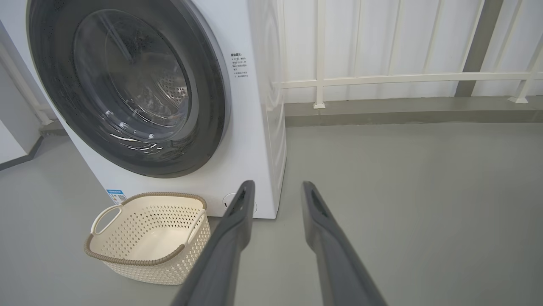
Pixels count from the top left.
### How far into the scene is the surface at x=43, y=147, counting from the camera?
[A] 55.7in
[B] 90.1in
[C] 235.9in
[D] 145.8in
[A] 55.7in

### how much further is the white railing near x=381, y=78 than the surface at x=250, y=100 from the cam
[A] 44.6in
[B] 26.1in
[B] 26.1in

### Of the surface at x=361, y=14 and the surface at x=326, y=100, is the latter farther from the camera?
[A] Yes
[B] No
[A] Yes

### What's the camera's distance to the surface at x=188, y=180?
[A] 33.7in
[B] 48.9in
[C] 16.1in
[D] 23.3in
[D] 23.3in

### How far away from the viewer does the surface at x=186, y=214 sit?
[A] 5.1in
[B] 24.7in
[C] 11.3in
[B] 24.7in

